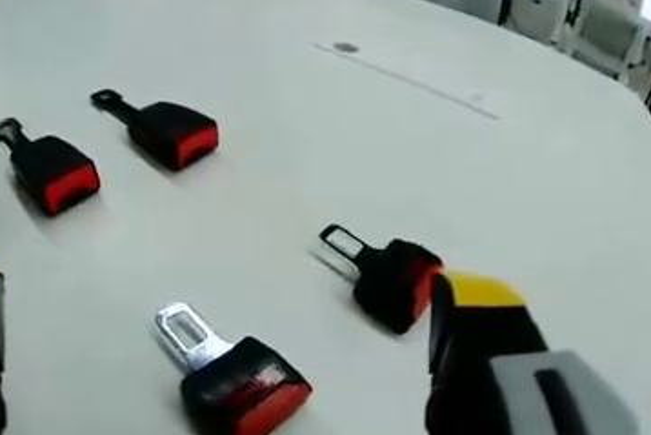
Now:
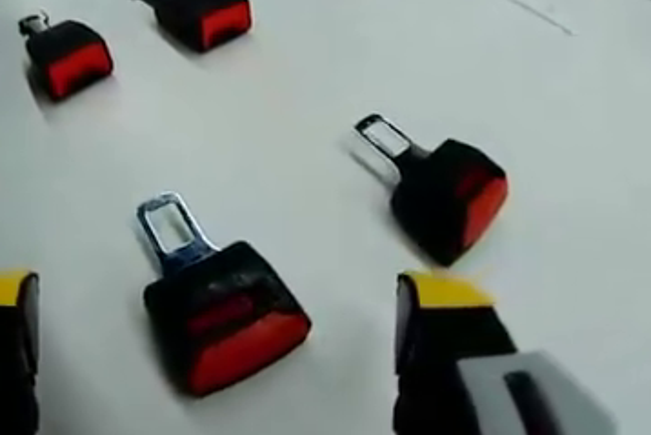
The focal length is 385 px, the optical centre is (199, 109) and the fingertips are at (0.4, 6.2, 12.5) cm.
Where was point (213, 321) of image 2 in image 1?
[238, 397]
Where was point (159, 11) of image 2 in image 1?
[131, 128]
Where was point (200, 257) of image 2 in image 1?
[218, 353]
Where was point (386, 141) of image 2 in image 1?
[345, 244]
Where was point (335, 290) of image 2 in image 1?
[322, 363]
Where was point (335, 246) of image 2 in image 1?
[315, 331]
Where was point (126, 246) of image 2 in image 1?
[150, 351]
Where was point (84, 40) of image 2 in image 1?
[73, 161]
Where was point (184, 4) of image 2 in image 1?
[157, 126]
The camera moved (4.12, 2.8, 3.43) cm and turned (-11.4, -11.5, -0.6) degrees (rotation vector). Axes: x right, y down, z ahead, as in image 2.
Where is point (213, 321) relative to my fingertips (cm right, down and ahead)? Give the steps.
Same point in image 1: (238, 397)
Lens distortion: too large to triangulate
Estimated depth ≈ 11.0 cm
Right of the camera ≈ 0.4 cm
Down from the camera ≈ 6.8 cm
From the fingertips = (right, down, depth) − fingertips = (0.4, 6.8, 11.0) − (0.4, 6.2, 12.5) = (0.0, 0.6, -1.5) cm
Would the fingertips close on that exact spot? yes
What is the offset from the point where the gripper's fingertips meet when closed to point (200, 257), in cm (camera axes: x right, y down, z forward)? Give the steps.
Same point in image 1: (218, 353)
Lens distortion: significant, but it mostly cancels in the depth
Corrected for the turn = (218, 353) rotated by (11.4, 11.5, 0.6) degrees = (290, 262)
Parallax in x = 290 − 200 = 90 px
Pixels from centre = 290 − 199 = 91 px
Depth = (focal length × move right − pixels from centre × move ahead) / parallax = (385 × 4.12 − 91 × 3.43) / 90 = (1586.2 − 312.13) / 90 = 1274.07 / 90 = 14.2 cm
Right of the camera ≈ 0.0 cm
Down from the camera ≈ 5.8 cm
From the fingertips = (right, down, depth) − fingertips = (0.0, 5.8, 14.2) − (0.4, 6.2, 12.5) = (-0.4, -0.4, 1.7) cm
Would the fingertips close on that exact spot? no
